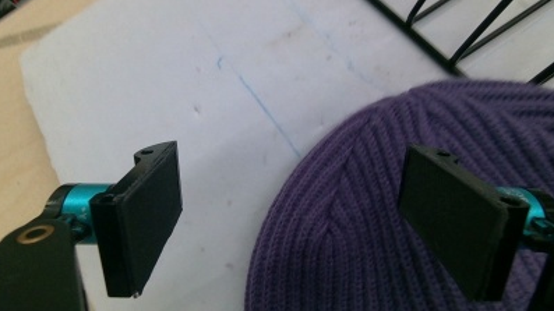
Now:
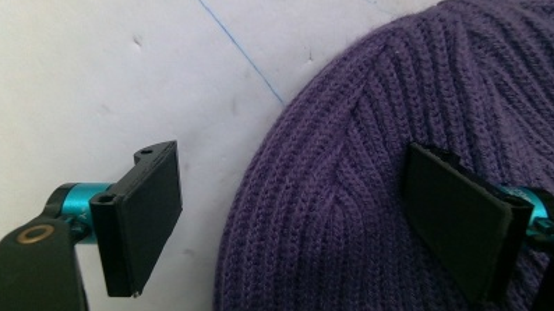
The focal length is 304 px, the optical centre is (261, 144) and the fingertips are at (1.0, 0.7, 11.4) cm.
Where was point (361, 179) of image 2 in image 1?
[347, 215]
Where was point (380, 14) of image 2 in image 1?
[375, 91]
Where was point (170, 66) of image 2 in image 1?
[220, 128]
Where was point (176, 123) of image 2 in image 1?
[223, 170]
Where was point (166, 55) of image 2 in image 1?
[217, 120]
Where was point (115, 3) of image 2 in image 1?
[181, 81]
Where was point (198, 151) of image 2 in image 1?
[238, 191]
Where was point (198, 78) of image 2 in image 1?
[239, 137]
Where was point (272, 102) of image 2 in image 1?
[292, 156]
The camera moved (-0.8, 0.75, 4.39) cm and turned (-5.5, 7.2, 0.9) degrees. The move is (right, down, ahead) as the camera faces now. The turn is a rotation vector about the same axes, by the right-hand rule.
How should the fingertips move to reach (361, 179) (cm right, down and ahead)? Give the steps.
Same point in image 1: (347, 215)
Lens distortion: small
With the camera's turn undone = (347, 215) rotated by (5.5, -7.2, -0.9) degrees = (307, 182)
Shift in x = 307 - 361 = -54 px
Pixels from centre = 307 - 261 = 46 px
Depth = (focal length · move right - pixels from centre · move ahead) / shift = (304 · (-0.8) - 46 · 4.39) / (-54) = (-243.2 - 201.94) / (-54) = -445.14 / (-54) = 8.2 cm
Right of the camera = (x - centre x) · depth / focal length = (361 - 261) · 8.2 / 304 = 2.7 cm
Down from the camera = (y - centre y) · depth / focal length = (179 - 144) · 8.2 / 304 = 0.9 cm
From the fingertips = (right, down, depth) - fingertips = (2.7, 0.9, 8.2) - (1.0, 0.7, 11.4) = (1.7, 0.2, -3.2) cm
Between the fingers? maybe
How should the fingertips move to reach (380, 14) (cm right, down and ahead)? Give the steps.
Same point in image 1: (375, 91)
Lens distortion: small
With the camera's turn undone = (375, 91) rotated by (5.5, -7.2, -0.9) degrees = (334, 61)
Shift in y = 61 - 14 = 47 px
Pixels from centre = 61 - 144 = -83 px
Depth = (focal length · move down - pixels from centre · move ahead) / shift = (304 · 0.75 - (-83) · 4.39) / 47 = (228 - (-364.37)) / 47 = 592.37 / 47 = 12.6 cm
Right of the camera = (x - centre x) · depth / focal length = (380 - 261) · 12.6 / 304 = 4.9 cm
Down from the camera = (y - centre y) · depth / focal length = (14 - 144) · 12.6 / 304 = -5.4 cm
From the fingertips = (right, down, depth) - fingertips = (4.9, -5.4, 12.6) - (1.0, 0.7, 11.4) = (3.9, -6.1, 1.2) cm
Between the fingers? no
